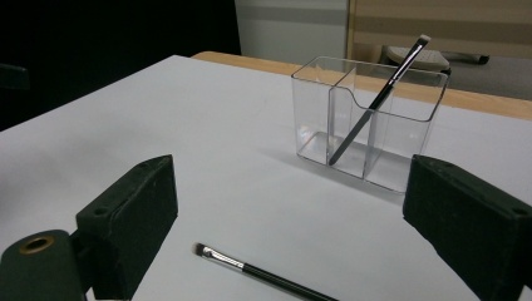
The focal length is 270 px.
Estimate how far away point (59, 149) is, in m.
0.397
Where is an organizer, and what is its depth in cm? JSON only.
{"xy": [336, 84], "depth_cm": 25.5}
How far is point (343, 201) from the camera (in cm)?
26.6
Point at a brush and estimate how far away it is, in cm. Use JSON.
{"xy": [203, 251], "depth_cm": 23.9}
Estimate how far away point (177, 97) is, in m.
0.493
